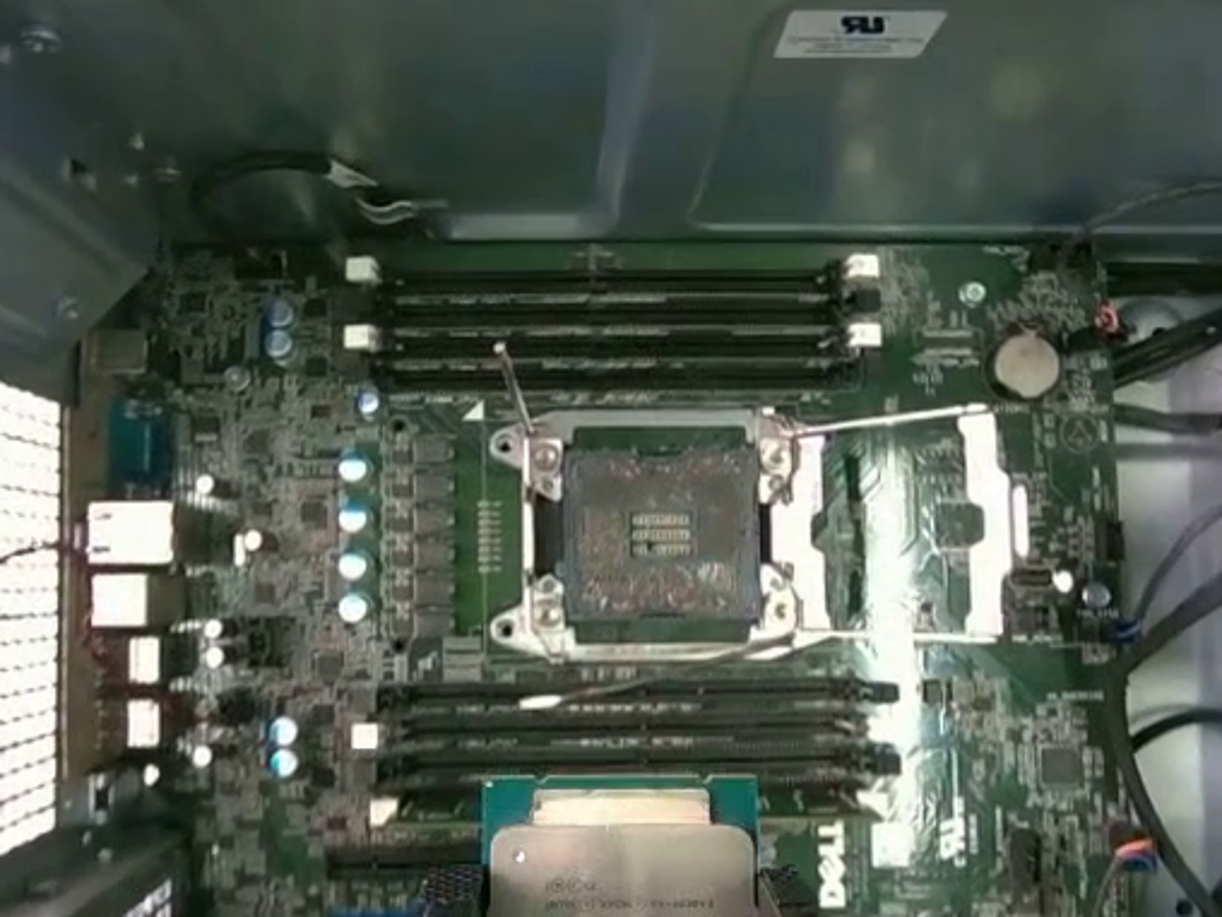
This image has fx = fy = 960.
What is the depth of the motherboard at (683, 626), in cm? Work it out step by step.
Physical size ~ 28.2 cm
Opposite edges: (179, 623), (1110, 629)
Size in pixels = sqrt((1110 - 179)**2 + (629 - 623)**2) = 931 px
Distance from the camera = focal length * physical size / size in pixels = 960 * 28.2 / 931 = 29.1 cm
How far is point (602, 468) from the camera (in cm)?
28.9
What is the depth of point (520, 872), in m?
0.152
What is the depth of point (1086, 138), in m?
0.231
